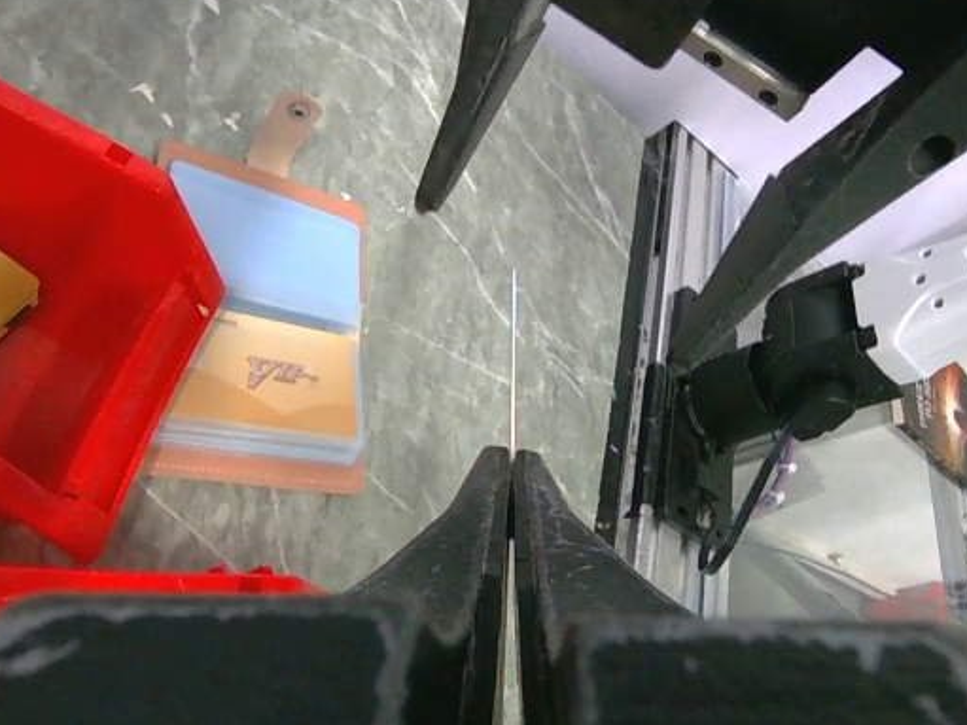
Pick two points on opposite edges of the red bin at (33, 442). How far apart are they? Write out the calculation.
Actual span ~ 14.1 cm
Edge pixels: (70, 118), (70, 553)
Apparent span = 553 - 118 = 435 px
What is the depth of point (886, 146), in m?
0.164
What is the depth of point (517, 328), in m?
0.458
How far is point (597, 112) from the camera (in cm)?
60.7
